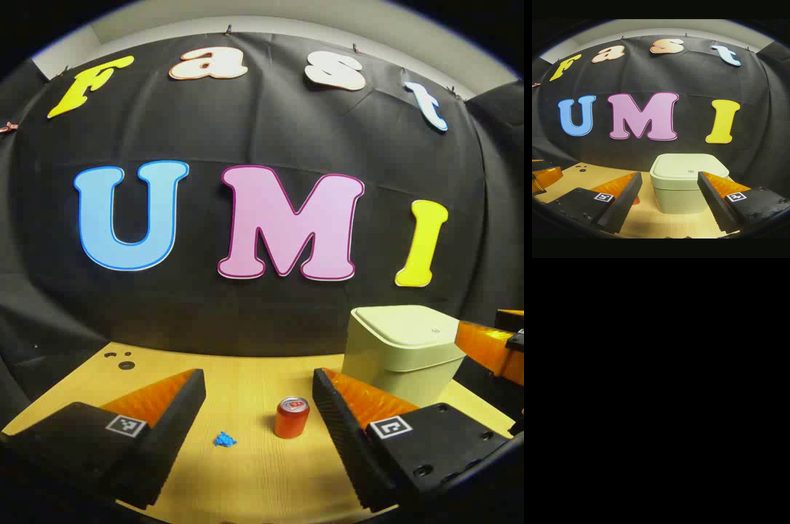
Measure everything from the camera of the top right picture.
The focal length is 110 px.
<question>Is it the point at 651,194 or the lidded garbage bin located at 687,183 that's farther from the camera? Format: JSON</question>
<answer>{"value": "point at 651,194"}</answer>
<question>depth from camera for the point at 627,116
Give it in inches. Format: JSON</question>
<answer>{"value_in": 21.4}</answer>
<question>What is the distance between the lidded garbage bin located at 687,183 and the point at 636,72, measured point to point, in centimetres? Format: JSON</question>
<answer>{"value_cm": 57.3}</answer>
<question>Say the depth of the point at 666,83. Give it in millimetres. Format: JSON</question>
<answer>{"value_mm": 485}</answer>
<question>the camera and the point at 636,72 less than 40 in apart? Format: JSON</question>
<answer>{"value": true}</answer>
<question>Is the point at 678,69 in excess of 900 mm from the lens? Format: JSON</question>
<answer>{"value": false}</answer>
